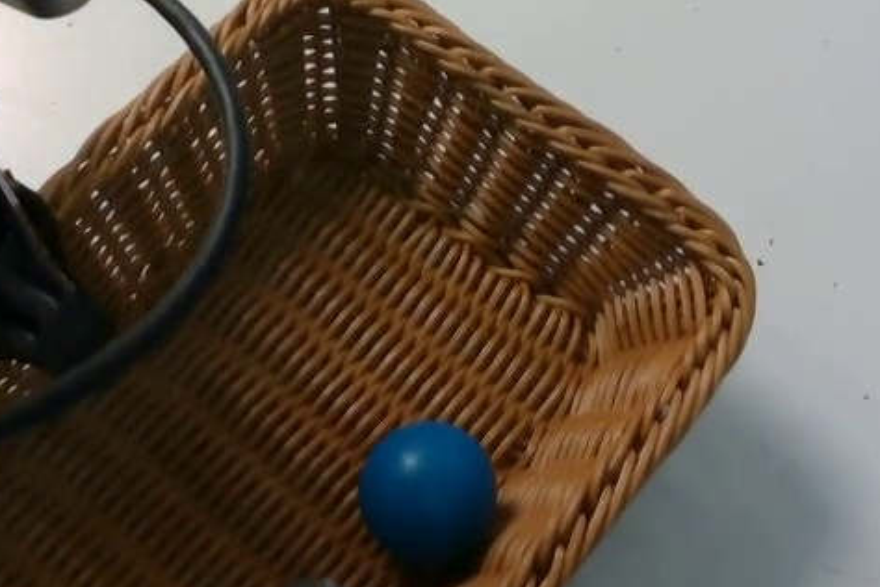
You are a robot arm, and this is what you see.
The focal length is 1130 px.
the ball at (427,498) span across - 4cm
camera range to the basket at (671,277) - 36cm
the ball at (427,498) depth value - 34cm
